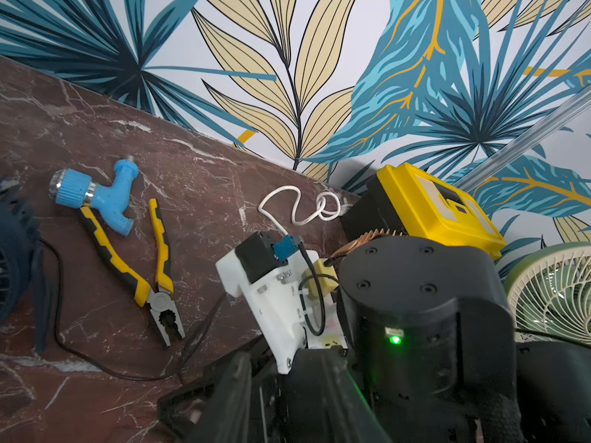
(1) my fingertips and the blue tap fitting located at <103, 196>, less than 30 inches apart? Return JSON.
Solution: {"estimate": true}
